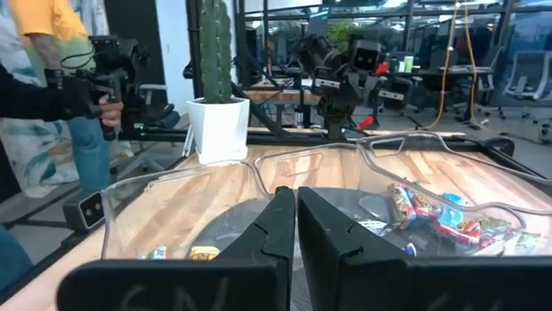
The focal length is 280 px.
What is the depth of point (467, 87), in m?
4.574
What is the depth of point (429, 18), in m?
4.396
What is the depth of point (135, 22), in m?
3.092
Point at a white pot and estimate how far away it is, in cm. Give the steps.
Pixel: (219, 121)
Endpoints: (218, 105), (219, 161)
Apparent size = √((219 - 218)² + (161 - 105)²) = 56 px
True size ≈ 12.9 cm
Distance from the camera = focal length × true size / apparent size = 280 × 12.9 / 56 = 64.5 cm
